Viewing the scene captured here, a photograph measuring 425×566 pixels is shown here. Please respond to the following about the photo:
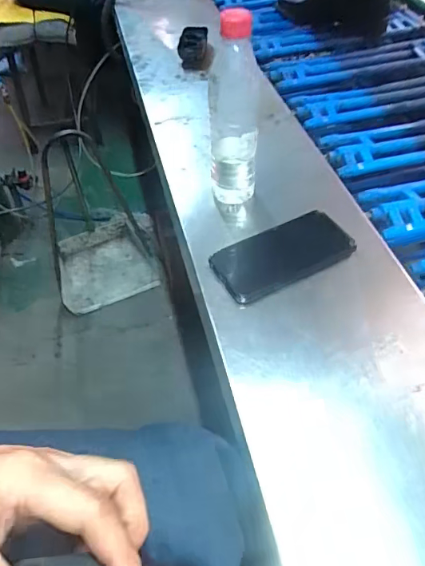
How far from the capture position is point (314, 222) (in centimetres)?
58.6

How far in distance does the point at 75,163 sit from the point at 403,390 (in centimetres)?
139.7

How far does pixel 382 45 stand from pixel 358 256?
2.373 ft

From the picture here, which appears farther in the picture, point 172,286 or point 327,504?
point 172,286

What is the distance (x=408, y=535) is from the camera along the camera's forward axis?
357mm

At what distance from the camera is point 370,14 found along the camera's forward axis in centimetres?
104.2

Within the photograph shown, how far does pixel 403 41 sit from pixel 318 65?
0.697 ft

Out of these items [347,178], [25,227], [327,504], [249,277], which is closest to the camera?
[327,504]

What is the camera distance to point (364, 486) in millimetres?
382

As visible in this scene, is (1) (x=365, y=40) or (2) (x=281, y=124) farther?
(1) (x=365, y=40)

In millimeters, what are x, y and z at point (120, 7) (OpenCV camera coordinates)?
(-256, -763, 1224)

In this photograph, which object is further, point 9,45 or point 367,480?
point 9,45

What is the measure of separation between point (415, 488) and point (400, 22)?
3.699ft

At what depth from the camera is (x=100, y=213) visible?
68.74 inches

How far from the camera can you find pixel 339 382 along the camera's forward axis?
1.455 feet

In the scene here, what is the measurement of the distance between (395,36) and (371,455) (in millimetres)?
1046

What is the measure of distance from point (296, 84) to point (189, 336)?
808 millimetres

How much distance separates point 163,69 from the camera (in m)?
0.931

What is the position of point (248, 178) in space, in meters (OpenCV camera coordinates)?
(0.045, -0.135, 0.578)

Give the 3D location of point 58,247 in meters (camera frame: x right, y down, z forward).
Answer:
(-0.582, -0.136, 1.685)

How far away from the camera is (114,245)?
173.4 cm

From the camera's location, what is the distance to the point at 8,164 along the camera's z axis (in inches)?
68.91

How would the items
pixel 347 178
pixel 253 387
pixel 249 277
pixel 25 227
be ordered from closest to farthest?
pixel 253 387 → pixel 249 277 → pixel 347 178 → pixel 25 227
